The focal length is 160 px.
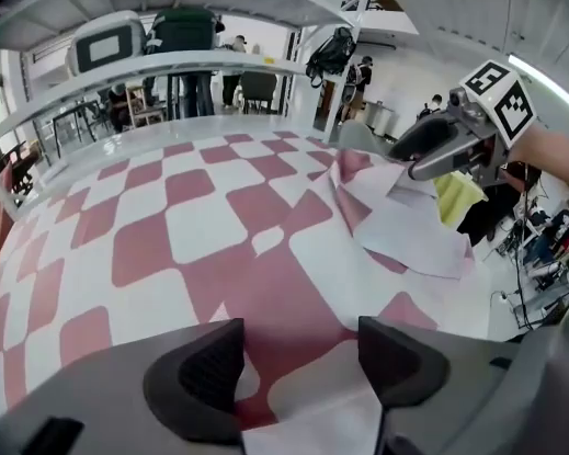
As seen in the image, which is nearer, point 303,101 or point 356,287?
point 356,287

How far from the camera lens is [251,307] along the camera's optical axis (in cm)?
11.1

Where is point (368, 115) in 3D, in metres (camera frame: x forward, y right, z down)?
(3.617, 2.155, -3.024)

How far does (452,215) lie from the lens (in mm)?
921

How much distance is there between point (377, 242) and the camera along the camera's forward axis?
0.554 ft

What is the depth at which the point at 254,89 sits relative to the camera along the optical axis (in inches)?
66.71

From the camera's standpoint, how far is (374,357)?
0.06 metres

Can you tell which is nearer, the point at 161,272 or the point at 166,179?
the point at 161,272

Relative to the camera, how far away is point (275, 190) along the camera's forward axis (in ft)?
0.73

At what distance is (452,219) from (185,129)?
194.6 cm

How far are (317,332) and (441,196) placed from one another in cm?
149.9

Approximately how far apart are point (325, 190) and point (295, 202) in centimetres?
4.4

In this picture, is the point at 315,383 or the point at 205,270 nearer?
the point at 315,383

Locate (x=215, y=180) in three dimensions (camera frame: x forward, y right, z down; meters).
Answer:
(0.227, -0.099, -0.067)

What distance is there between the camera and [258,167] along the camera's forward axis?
0.876 ft

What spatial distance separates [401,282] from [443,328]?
0.07 m

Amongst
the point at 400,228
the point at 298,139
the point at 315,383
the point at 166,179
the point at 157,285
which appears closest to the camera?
the point at 315,383

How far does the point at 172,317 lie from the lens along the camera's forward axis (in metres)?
0.10

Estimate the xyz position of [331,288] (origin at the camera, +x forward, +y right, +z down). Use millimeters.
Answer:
(124, 38, 50)

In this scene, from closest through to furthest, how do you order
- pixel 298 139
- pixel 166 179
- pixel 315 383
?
pixel 315 383 → pixel 166 179 → pixel 298 139

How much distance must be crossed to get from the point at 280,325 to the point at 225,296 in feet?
0.15

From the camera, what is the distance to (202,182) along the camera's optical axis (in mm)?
220

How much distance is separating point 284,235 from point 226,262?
0.198 ft
